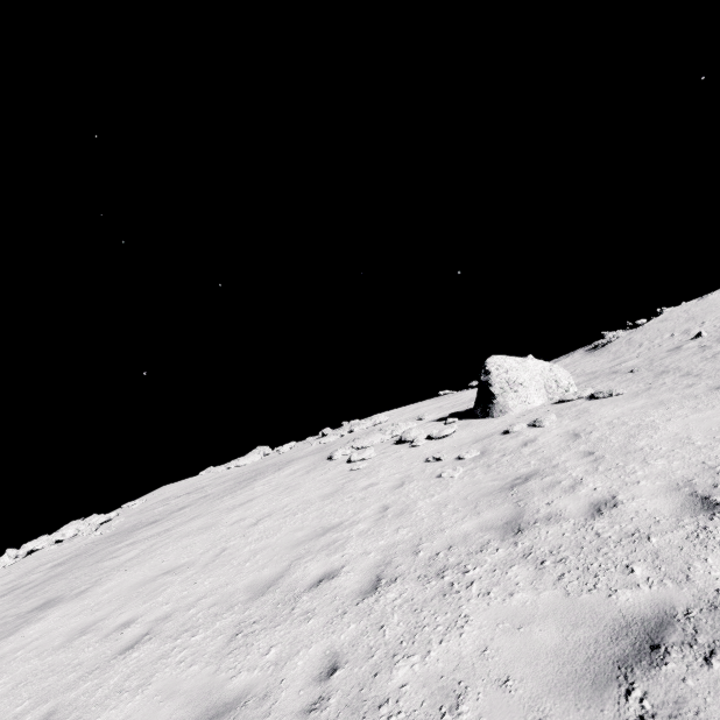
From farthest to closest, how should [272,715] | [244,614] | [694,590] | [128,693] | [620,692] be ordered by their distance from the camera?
[244,614]
[128,693]
[272,715]
[694,590]
[620,692]

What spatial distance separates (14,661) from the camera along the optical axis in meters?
7.06

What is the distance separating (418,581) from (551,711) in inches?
91.7

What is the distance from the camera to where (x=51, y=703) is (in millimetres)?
5220

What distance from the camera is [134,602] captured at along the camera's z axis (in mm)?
7785

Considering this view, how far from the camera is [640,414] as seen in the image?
27.5 ft

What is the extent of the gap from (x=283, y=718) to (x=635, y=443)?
22.4 feet

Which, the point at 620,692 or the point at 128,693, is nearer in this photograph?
the point at 620,692

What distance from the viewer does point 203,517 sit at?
12813mm

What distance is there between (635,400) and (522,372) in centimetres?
403

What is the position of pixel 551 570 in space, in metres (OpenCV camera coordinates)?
(2.11, 2.32, 4.13)

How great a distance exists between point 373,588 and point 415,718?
2.19 meters

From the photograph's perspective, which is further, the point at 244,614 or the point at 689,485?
the point at 244,614

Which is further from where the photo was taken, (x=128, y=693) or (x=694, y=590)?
(x=128, y=693)

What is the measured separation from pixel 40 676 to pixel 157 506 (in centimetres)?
1344

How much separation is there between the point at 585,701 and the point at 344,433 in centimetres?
1875

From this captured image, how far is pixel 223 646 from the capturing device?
5.06 m

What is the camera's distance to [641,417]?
26.6ft

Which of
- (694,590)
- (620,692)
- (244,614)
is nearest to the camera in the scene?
(620,692)

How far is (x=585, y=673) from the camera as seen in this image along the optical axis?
9.23ft

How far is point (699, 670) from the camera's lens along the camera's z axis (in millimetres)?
2546

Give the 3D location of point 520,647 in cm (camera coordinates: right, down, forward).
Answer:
(139, 250, 327)

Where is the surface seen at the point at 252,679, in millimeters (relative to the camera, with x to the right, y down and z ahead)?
(-1202, 3575, 4193)
